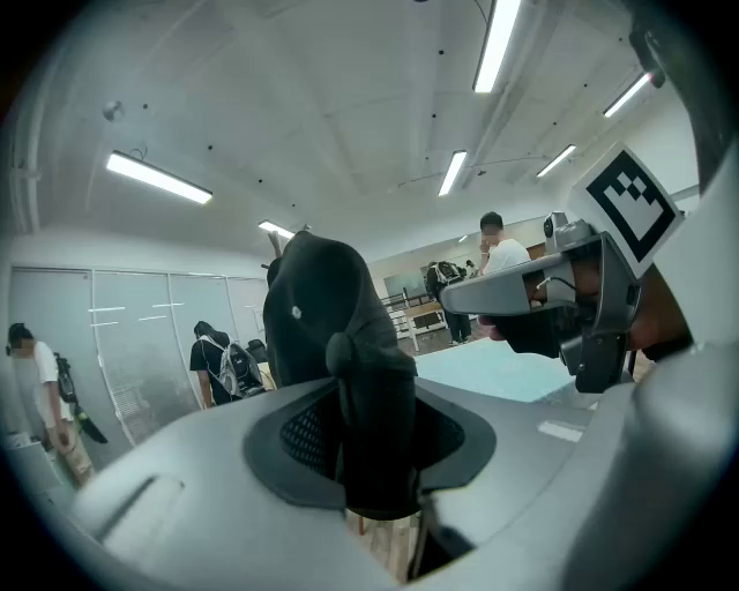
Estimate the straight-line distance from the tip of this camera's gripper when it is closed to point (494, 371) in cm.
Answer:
95.1

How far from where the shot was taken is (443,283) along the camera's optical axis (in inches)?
104.78

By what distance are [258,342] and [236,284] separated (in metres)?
1.157

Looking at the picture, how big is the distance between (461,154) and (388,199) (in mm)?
2498

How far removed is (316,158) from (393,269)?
3782 mm

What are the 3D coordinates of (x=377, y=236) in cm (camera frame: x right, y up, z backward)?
(19.4, 144.1, -432.0)

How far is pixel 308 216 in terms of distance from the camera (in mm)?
3997

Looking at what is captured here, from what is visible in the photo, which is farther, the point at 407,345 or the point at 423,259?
the point at 423,259

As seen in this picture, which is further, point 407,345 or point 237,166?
point 407,345

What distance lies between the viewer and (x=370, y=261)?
440.6 cm

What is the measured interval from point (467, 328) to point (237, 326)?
4198 millimetres

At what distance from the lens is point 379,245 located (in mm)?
4339

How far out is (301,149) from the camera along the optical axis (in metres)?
2.086

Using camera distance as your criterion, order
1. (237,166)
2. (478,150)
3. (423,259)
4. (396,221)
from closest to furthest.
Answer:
(237,166), (478,150), (396,221), (423,259)

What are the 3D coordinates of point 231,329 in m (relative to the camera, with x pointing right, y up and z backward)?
(-2.331, -0.632, -2.466)

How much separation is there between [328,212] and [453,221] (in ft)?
10.391

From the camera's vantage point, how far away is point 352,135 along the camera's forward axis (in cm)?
210.6

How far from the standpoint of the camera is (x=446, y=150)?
263.6cm

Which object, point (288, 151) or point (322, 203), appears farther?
point (322, 203)

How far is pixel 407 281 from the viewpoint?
5443 millimetres

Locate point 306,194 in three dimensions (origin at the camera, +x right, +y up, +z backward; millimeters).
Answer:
(-1285, 2009, -3182)

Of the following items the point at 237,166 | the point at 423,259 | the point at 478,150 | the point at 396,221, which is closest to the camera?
the point at 237,166

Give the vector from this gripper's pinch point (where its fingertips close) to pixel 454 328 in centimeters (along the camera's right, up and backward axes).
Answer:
(150.8, -59.2, -278.5)

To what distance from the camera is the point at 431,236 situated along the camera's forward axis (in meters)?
4.128

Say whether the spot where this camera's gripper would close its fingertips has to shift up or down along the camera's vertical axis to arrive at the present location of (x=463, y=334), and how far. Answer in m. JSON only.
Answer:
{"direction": "down", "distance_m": 0.707}

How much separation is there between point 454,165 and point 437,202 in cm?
206.9

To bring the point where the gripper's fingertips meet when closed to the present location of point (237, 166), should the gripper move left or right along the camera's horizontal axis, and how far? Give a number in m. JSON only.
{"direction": "left", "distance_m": 1.941}
